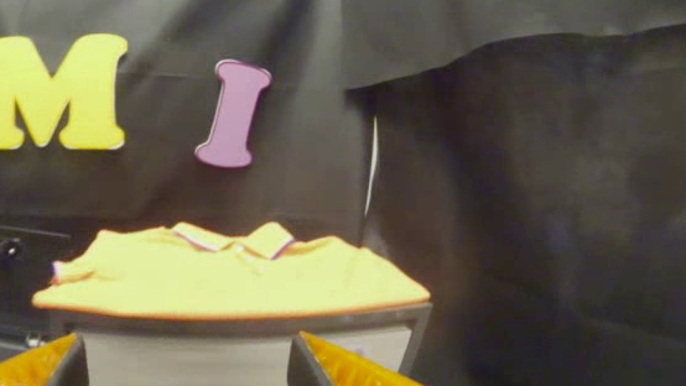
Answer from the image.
Measured from the camera, the folded yellow polo shirt at column 232, row 274 is 0.399m away.
The point at column 154, row 105 lies at roughly 0.814m from the camera.
The point at column 37, row 335 sits 0.463m from the camera.
The distance between the camera and the point at column 98, row 177 comes out to 0.775m.
Between the point at column 253, row 215 and the point at column 48, row 151, the lens is nearest to the point at column 48, row 151.
As the crow flies, the point at column 37, row 335 to the folded yellow polo shirt at column 232, row 274 is 0.402m.
From where the picture was taken, the point at column 505, row 270 is about 0.682m away.
The distance from the camera to the point at column 484, row 375 is 0.703m.
